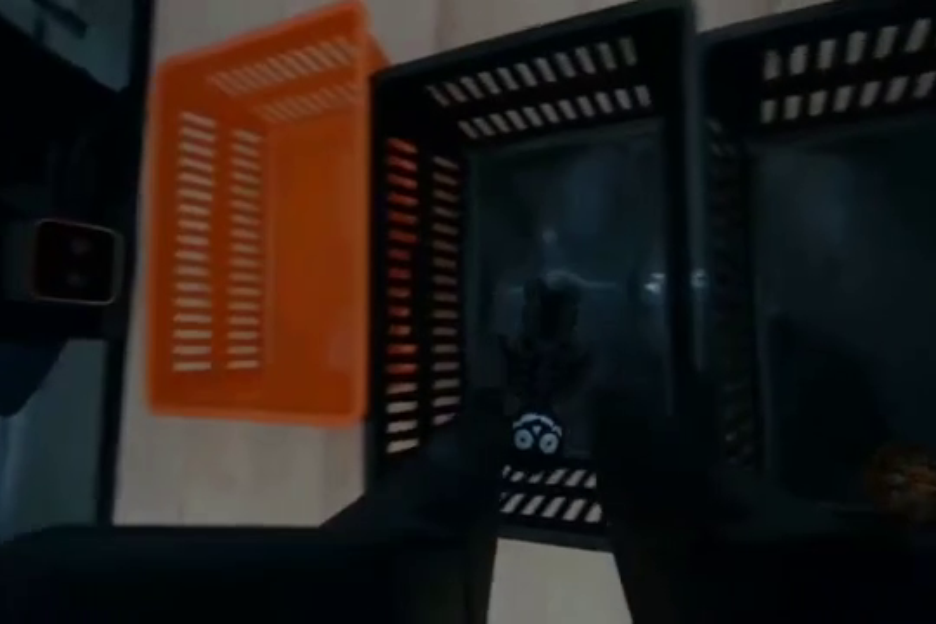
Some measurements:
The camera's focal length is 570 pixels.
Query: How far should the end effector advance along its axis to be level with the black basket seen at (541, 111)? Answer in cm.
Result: 12.4 cm.
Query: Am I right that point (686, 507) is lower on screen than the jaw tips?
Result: Yes.
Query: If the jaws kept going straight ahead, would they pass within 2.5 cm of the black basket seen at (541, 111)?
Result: no
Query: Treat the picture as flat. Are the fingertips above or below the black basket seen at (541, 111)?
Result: Below.
